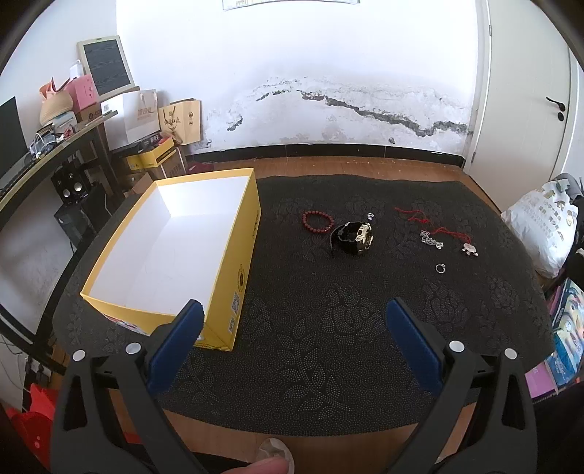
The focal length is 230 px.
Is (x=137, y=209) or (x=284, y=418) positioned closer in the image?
(x=284, y=418)

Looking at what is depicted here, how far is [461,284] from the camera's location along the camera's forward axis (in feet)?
1.025

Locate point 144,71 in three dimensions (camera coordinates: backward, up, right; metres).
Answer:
(-1.100, 1.304, -1.168)

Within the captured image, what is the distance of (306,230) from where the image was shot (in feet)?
1.432

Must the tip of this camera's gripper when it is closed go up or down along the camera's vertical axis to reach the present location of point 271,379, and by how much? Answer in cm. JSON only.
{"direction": "down", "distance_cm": 14.7}

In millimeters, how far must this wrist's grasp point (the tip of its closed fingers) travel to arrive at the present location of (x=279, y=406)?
193

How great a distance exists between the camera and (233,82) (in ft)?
4.185

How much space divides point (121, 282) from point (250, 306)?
0.252m

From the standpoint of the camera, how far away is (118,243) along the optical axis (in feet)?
1.035

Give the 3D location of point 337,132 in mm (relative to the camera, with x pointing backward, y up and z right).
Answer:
(-1532, 784, 338)

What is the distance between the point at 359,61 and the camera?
113.6 cm

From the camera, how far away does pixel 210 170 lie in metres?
1.521

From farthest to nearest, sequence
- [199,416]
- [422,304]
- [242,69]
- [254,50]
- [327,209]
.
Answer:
[242,69], [254,50], [327,209], [422,304], [199,416]

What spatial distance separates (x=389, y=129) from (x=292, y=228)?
1506mm

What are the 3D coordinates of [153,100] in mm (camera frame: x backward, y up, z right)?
(-1107, 940, -960)

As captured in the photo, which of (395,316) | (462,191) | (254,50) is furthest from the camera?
(254,50)

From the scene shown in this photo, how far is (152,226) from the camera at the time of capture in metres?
0.420

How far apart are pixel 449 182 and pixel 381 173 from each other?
0.964 meters

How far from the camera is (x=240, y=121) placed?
1.493 m

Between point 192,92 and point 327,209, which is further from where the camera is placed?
point 192,92

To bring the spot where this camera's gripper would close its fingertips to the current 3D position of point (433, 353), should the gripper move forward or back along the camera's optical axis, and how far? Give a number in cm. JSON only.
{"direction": "back", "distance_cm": 6.9}

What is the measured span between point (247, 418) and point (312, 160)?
1.648 metres

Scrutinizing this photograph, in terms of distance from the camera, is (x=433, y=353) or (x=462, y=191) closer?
(x=433, y=353)

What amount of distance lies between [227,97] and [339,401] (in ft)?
5.741

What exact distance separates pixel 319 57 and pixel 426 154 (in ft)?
3.788

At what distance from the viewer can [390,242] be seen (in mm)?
400

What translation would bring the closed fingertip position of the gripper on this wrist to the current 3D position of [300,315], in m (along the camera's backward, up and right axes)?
(-0.178, -0.080, 0.011)
